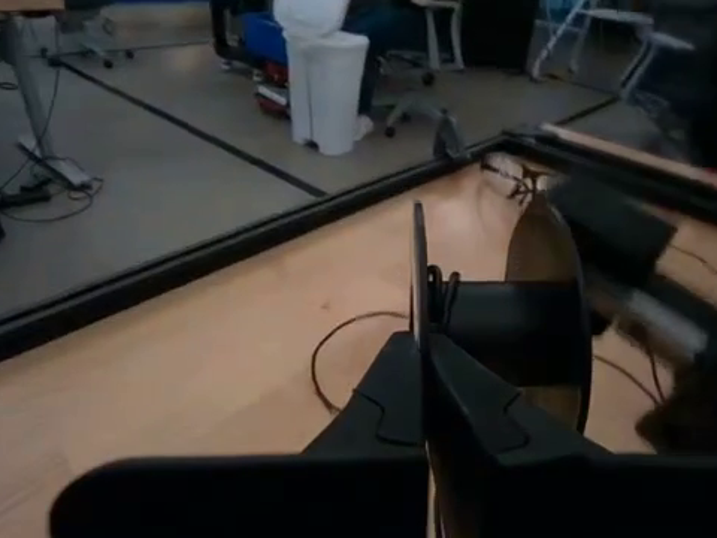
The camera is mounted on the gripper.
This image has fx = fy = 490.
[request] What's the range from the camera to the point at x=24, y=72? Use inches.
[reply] 83.0
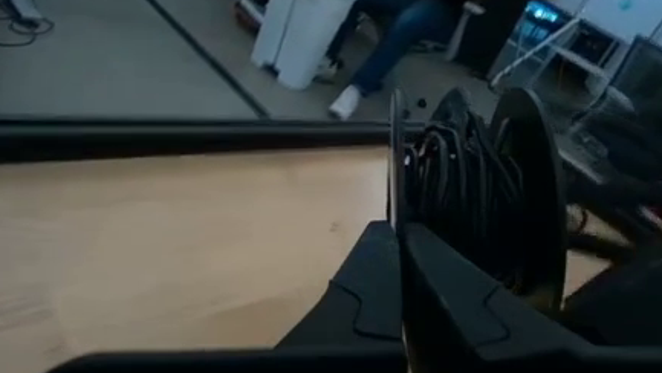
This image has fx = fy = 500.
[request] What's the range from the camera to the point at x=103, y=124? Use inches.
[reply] 12.0
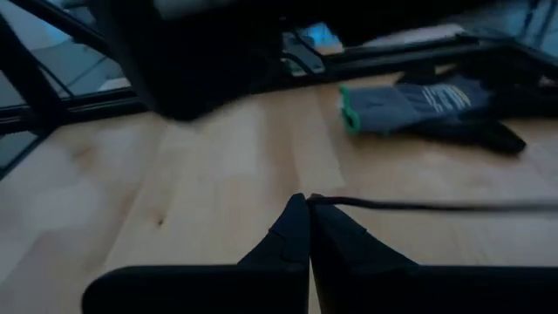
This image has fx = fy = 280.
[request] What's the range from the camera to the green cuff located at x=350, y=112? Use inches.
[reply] 12.3
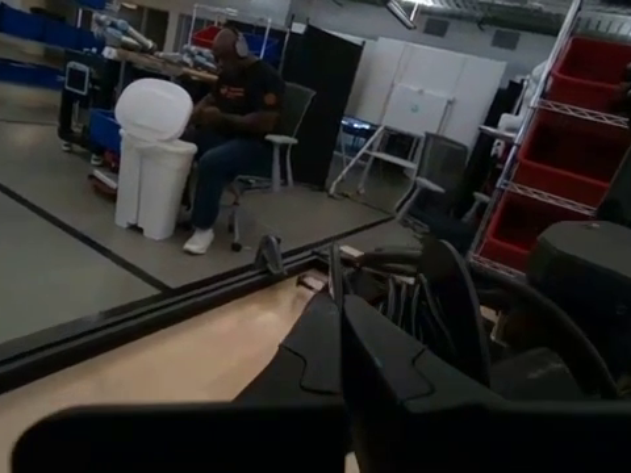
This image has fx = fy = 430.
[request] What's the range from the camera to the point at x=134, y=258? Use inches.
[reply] 91.3
